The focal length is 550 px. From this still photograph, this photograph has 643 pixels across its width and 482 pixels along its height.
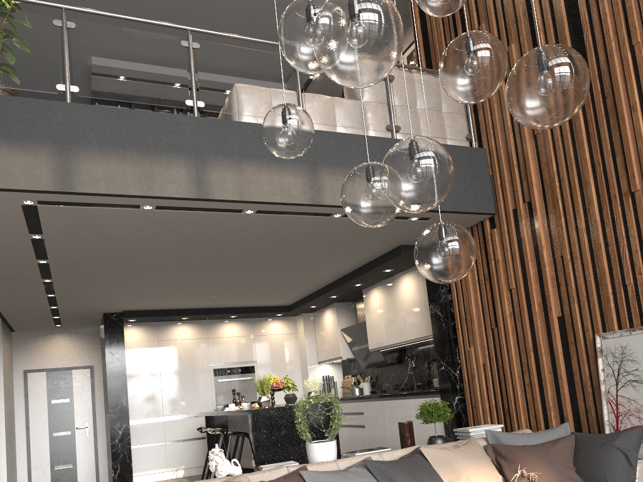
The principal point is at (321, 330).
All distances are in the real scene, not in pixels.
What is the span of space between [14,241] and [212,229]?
59.6 inches

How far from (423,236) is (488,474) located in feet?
6.48

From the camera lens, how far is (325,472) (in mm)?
3152

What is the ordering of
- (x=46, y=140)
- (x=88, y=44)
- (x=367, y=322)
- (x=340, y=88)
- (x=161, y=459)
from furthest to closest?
(x=161, y=459)
(x=367, y=322)
(x=340, y=88)
(x=88, y=44)
(x=46, y=140)

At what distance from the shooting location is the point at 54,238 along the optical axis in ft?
14.1

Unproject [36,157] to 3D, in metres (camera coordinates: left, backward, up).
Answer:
(1.76, -3.40, 1.07)

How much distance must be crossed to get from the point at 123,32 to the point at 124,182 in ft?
3.72

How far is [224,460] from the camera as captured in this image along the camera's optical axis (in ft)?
11.5

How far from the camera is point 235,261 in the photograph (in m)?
5.55

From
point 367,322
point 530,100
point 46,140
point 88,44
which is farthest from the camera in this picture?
point 367,322

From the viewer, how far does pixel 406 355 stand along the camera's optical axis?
7.17 meters

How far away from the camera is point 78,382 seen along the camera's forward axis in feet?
28.2

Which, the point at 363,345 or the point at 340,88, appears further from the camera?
the point at 363,345

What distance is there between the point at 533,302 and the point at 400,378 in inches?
121

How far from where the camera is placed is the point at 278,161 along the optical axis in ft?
13.3

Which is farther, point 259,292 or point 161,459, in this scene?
point 161,459

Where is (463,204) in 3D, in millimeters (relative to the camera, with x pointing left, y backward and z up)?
(-1210, -4698, 1074)

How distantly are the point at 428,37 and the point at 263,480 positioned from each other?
4.79 meters

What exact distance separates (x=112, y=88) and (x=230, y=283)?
10.1 ft

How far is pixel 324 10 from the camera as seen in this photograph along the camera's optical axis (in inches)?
53.4

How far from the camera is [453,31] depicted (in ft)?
17.2

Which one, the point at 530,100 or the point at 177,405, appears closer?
the point at 530,100

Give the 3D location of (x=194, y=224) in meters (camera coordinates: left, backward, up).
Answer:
(1.00, -4.30, 0.83)
